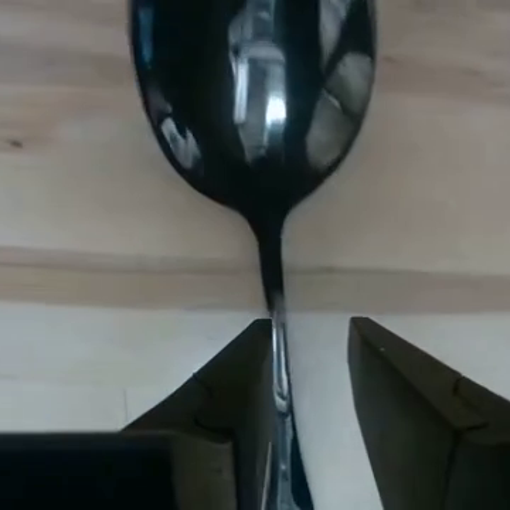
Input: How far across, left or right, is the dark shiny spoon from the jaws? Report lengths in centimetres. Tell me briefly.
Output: Estimate: 1.3 cm left.
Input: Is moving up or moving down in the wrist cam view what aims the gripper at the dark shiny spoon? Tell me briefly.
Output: Up, as the camera sees it.
